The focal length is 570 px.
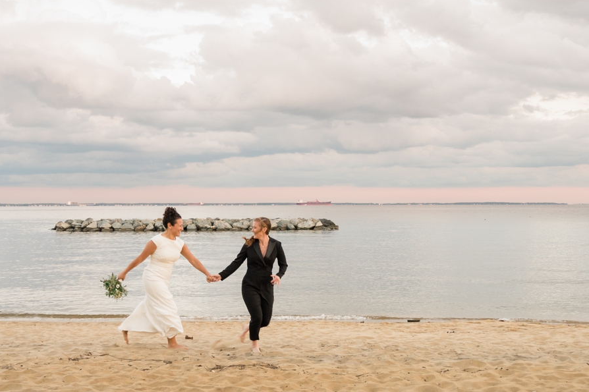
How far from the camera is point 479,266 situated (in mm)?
32254

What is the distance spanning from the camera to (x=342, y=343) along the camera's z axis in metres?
11.4

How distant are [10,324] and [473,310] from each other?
1400 cm

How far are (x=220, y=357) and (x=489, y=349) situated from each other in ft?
16.6

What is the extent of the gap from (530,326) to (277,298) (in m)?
8.17

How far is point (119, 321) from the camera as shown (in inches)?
589

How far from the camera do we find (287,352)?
10041 mm

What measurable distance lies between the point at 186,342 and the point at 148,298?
186 centimetres

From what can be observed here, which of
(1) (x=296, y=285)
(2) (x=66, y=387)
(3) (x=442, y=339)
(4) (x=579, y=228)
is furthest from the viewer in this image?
(4) (x=579, y=228)

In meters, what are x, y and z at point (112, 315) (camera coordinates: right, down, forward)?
(-5.39, 3.56, 16.36)

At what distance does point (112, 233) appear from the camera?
64305 mm

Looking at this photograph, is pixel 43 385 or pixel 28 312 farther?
pixel 28 312

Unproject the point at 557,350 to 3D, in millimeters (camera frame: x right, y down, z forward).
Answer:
(4494, 2682, 10668)

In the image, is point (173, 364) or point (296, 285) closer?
point (173, 364)

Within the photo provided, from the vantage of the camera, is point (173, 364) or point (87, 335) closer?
point (173, 364)

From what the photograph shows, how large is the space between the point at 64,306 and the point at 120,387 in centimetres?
1205

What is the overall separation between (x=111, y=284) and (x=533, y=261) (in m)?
31.0

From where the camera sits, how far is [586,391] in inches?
292

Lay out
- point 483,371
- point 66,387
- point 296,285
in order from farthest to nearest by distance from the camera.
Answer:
point 296,285, point 483,371, point 66,387

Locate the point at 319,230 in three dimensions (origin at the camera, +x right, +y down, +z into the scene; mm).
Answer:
(2690, 4188, 68661)

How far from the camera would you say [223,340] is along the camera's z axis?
11.1m

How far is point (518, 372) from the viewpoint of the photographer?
829cm

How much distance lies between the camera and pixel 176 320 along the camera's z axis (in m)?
9.48
